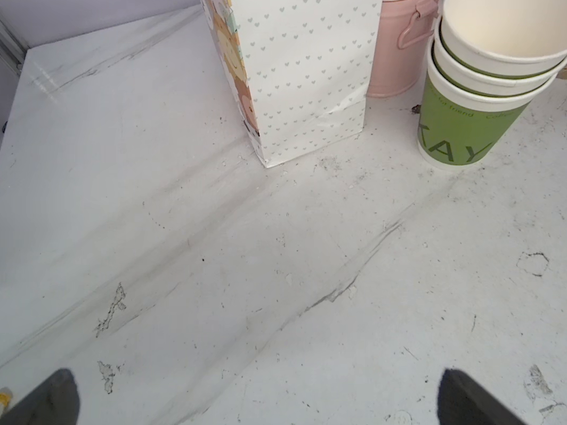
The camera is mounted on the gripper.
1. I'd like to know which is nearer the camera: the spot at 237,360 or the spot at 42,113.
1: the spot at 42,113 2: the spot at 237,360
2
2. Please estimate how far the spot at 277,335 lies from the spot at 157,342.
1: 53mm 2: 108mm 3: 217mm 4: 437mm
2
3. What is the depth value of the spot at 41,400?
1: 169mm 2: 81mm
2
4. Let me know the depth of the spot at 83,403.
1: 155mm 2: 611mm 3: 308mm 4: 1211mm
3
